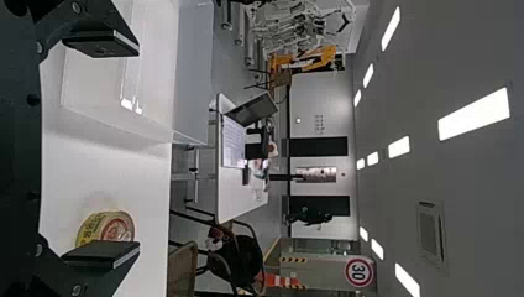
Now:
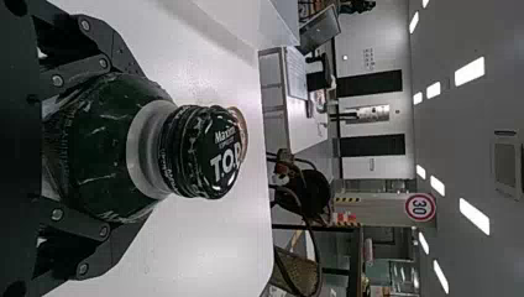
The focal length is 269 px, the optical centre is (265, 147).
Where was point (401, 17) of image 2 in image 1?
[347, 92]
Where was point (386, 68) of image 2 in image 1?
[334, 134]
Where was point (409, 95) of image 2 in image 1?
[354, 161]
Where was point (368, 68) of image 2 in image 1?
[318, 132]
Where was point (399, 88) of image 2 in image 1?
[345, 153]
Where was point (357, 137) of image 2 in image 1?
[306, 196]
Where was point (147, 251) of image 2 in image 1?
out of view
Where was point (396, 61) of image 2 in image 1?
[342, 128]
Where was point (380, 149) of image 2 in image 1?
[326, 209]
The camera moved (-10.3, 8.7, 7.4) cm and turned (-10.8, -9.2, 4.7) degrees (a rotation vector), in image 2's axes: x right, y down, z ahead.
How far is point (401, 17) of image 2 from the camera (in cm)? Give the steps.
In image 1: (347, 92)
Lens distortion: small
With the camera's turn undone = (347, 92) rotated by (10.8, 9.2, -4.7) degrees = (397, 21)
Disparity in x = 397 - 401 = -4 px, too small to triangulate
Depth ~ 653.4 cm
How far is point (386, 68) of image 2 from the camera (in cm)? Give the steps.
In image 1: (334, 134)
Lens distortion: small
With the camera's turn undone = (334, 134) rotated by (10.8, 9.2, -4.7) degrees = (382, 72)
Disparity in x = 382 - 386 = -4 px, too small to triangulate
Depth ~ 671.9 cm
